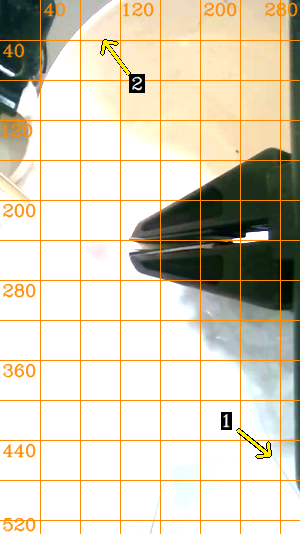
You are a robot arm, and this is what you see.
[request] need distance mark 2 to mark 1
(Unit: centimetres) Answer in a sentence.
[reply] That's roughly 70.8 cm.
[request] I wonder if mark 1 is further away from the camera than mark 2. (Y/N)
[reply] Y.
